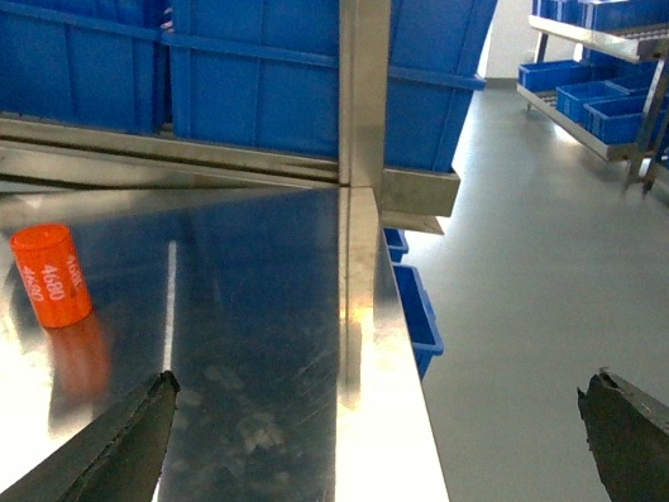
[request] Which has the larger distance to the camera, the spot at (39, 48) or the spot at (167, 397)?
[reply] the spot at (39, 48)
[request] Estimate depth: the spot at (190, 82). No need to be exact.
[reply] around 769 millimeters
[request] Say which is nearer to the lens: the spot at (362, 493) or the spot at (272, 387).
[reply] the spot at (362, 493)
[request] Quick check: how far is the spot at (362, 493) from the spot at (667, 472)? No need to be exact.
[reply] around 259 millimeters
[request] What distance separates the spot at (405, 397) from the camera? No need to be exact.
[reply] around 377 millimeters
